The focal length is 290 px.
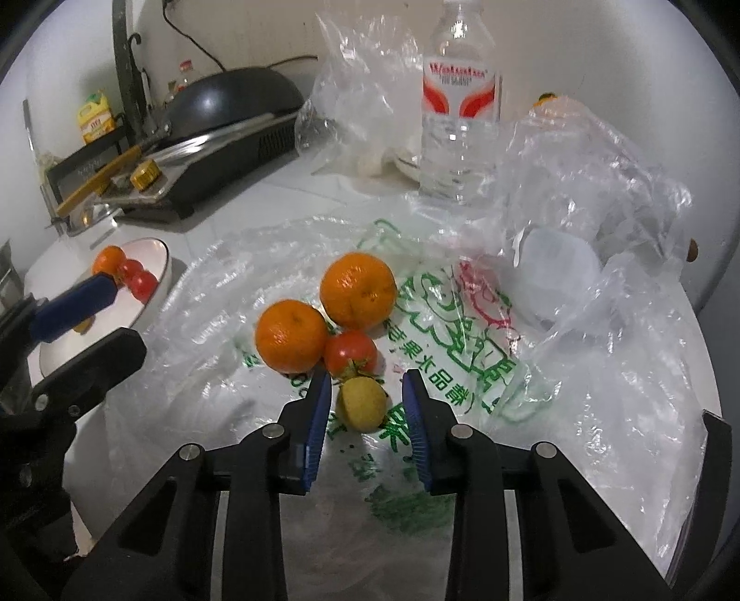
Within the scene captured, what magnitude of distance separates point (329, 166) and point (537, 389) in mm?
369

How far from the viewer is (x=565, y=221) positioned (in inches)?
4.92

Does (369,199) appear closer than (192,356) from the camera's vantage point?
No

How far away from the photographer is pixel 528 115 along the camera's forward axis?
0.433 feet

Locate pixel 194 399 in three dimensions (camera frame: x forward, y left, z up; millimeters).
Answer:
(142, 103, -58)

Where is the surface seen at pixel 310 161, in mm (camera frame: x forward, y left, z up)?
(420, 91, 232)

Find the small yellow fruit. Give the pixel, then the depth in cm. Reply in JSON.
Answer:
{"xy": [361, 403], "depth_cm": 12.5}

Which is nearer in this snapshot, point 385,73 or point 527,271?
point 527,271

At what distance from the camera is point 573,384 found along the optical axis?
0.350 ft

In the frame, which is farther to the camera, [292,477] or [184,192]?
[184,192]

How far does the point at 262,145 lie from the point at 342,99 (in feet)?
0.713

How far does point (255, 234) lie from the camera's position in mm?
169

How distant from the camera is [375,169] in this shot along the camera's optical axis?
1.110 ft

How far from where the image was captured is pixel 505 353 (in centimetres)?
15.0

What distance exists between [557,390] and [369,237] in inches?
5.83

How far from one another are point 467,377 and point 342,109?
9.91 inches

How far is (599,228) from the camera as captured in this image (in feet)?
0.390

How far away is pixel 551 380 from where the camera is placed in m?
0.110
